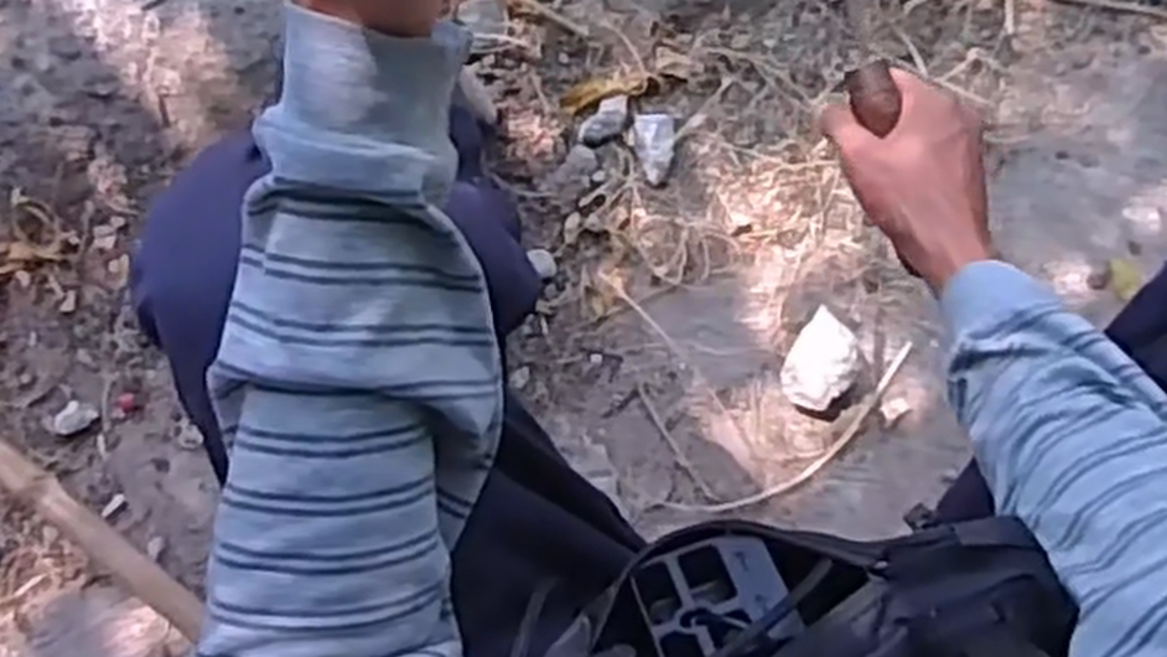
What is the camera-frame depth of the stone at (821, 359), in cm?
92.2
